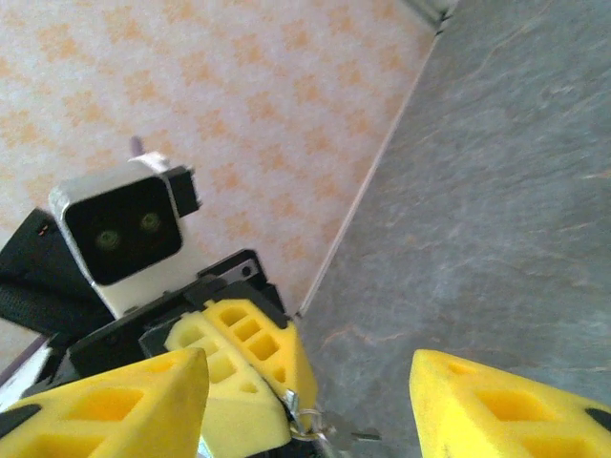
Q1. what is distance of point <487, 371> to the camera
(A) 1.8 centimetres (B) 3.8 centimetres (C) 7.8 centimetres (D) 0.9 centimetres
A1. (C)

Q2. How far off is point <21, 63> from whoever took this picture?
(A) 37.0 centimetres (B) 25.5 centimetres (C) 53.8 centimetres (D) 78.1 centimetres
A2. (C)

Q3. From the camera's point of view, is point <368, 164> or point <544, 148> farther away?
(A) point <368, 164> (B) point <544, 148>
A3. (A)

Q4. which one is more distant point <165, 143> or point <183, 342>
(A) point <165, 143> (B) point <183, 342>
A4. (A)

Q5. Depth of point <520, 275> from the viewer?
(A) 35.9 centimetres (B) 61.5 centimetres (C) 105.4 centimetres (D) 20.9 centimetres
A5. (A)

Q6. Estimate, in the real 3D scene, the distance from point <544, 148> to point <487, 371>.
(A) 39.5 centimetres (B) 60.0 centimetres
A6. (A)

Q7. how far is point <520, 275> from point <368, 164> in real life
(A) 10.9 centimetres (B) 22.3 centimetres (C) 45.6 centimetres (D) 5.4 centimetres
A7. (C)

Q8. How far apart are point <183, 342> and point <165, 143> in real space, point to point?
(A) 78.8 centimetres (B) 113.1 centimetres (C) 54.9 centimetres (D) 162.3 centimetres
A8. (C)

